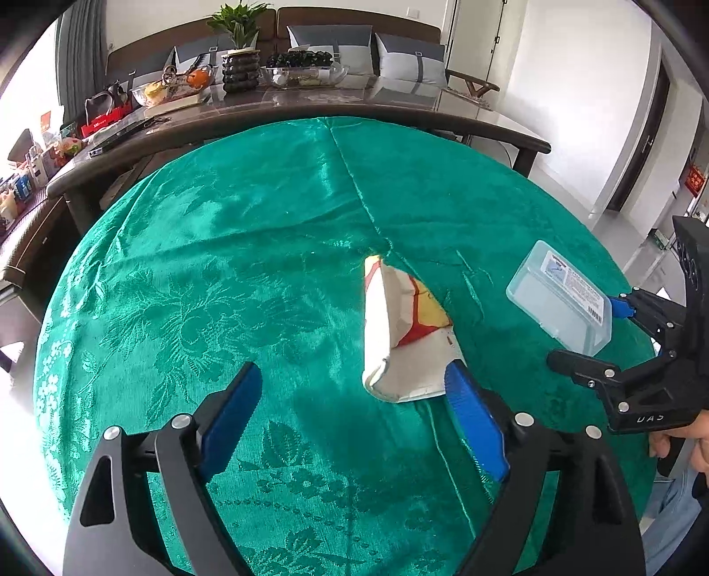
true distance the tabletop at (222,248) to the point at (238,380) (inches): 5.0
closest between the crumpled paper wrapper at (403,337) and the tabletop at (222,248): crumpled paper wrapper
measured depth of the point at (464,209) (inches): 10.1
nearer the camera, the point at (199,426) or the point at (469,80): point at (199,426)
distance camera to the point at (449,258) (inches): 7.9
